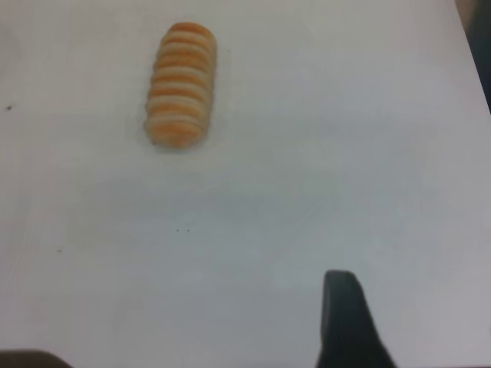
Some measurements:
How broad is the bread? (in millimeters)

63

Checking: how far is the bread from my camera right now? (in millimeters)

459

